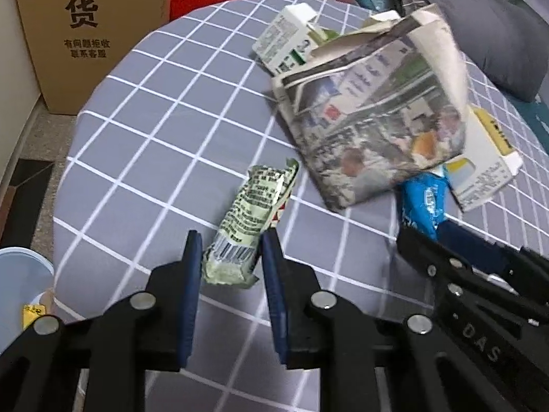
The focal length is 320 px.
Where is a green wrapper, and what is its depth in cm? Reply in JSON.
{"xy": [253, 217], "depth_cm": 13.3}
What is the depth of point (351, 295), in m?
0.15
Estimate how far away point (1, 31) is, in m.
0.70
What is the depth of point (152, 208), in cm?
16.9
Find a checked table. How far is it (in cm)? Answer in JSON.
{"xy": [144, 145], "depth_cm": 19.5}
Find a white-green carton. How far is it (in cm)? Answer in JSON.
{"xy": [284, 41], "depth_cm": 23.9}
